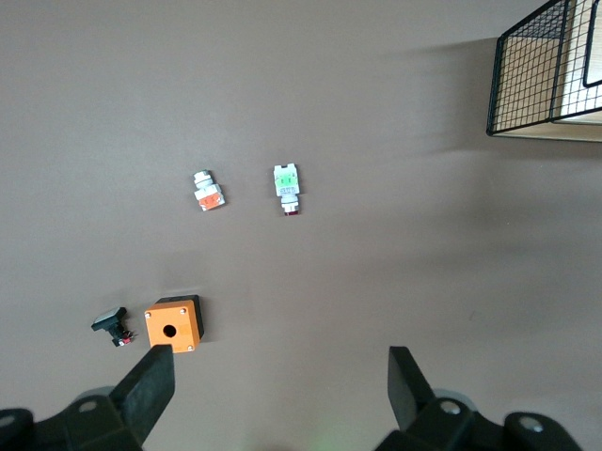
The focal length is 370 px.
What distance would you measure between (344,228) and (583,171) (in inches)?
16.73

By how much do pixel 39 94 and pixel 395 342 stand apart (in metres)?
0.745

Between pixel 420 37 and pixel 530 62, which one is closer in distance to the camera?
pixel 530 62

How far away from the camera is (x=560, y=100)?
1.484 feet

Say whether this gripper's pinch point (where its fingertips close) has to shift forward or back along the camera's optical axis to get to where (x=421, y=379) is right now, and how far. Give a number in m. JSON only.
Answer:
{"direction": "back", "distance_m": 0.041}

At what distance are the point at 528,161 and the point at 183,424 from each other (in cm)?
78.5

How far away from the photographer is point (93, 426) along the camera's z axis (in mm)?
97

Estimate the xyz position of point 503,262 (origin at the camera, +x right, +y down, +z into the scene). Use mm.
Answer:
(356, 59, 646)

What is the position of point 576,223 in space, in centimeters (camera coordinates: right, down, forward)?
(48.0, -1.1, 63.7)

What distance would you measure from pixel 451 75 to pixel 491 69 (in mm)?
67

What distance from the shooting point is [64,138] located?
60.6 cm

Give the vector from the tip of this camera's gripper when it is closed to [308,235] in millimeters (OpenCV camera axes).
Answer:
(19, -52, 471)

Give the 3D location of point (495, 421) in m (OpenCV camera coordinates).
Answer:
(0.366, 0.368, 0.691)

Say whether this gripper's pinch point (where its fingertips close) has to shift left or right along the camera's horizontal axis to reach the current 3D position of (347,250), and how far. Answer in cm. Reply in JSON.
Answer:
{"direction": "right", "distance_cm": 8.7}

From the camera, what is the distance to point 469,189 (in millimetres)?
627

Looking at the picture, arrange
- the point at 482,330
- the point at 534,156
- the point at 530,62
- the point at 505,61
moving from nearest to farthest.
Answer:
the point at 530,62, the point at 505,61, the point at 534,156, the point at 482,330

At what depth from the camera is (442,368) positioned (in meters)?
0.674

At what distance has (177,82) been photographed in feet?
1.954

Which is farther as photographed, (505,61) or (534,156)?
(534,156)

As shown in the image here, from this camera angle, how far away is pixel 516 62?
551 mm

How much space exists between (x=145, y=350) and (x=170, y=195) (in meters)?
0.290

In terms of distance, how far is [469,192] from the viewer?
2.059 feet

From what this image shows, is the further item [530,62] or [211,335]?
[211,335]

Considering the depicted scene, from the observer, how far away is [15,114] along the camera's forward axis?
599 mm

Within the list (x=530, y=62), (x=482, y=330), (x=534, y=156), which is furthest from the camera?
(x=482, y=330)

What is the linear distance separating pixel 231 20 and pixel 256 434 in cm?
73.7

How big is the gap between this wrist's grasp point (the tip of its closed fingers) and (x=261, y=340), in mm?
521
